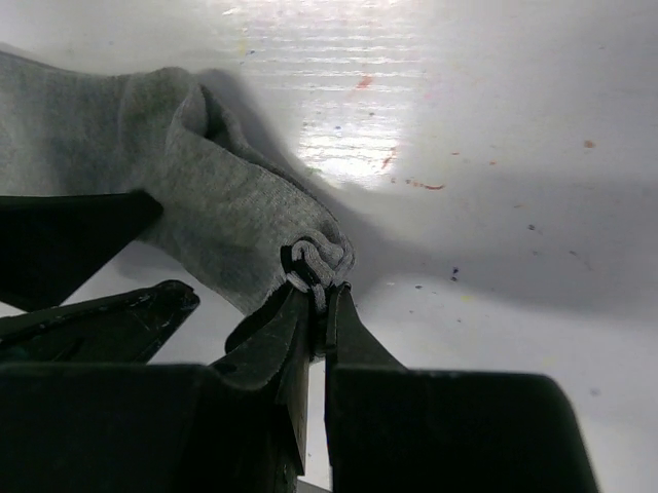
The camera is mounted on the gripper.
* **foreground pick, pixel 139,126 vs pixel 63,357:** pixel 63,357
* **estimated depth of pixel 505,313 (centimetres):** 15.8
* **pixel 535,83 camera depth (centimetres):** 12.0
